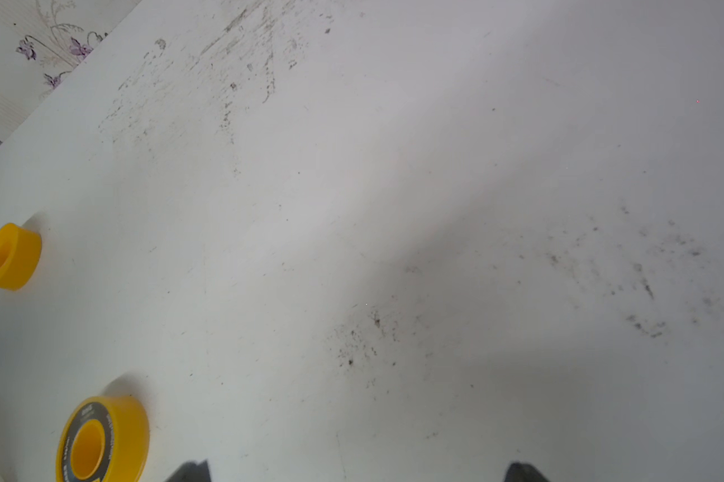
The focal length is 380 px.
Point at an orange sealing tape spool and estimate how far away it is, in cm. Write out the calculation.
Location: (11, 259)
Opposite edges: (0, 287), (22, 228)
Size in pixels = sqrt((22 - 0)^2 + (287 - 228)^2) = 63 px
Actual size: about 5.2 cm
Depth = focal length * actual size / size in pixels = 380 * 5.2 / 63 = 31.4 cm
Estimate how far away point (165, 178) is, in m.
0.287
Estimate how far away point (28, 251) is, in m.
0.332
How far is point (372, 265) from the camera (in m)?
0.187
